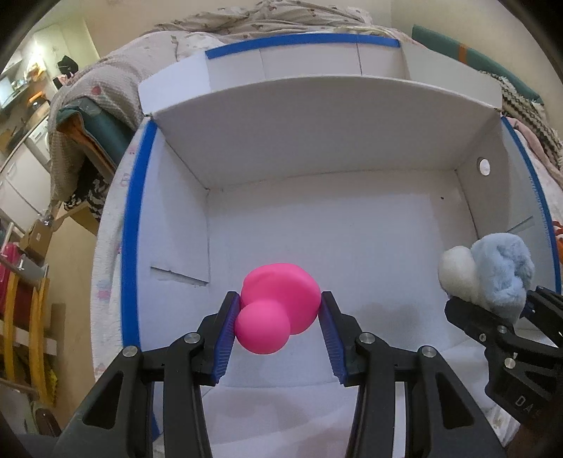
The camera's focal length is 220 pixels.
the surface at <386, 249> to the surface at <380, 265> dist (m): 0.017
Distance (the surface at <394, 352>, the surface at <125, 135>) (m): 0.554
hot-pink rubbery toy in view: Y
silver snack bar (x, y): not visible
